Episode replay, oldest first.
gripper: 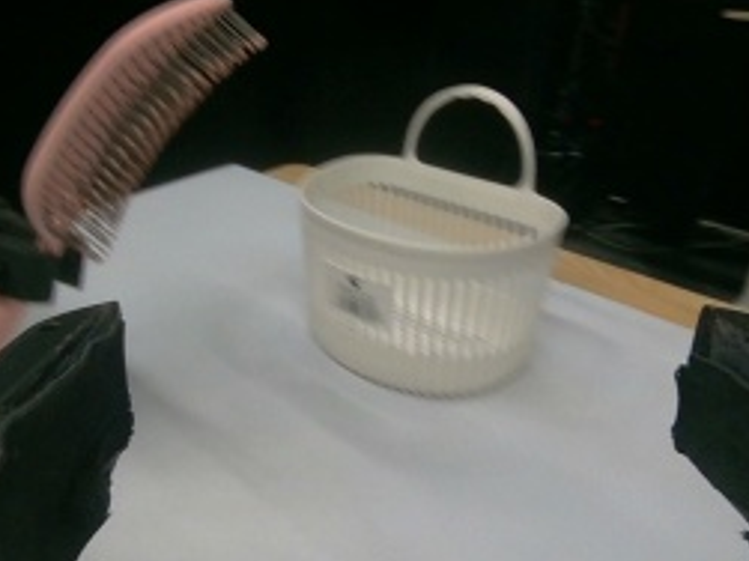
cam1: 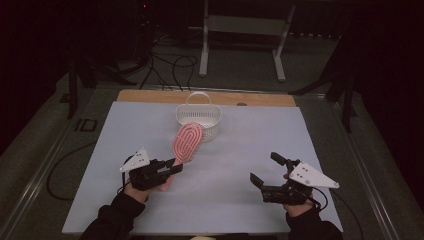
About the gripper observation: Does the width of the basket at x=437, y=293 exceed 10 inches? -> No.
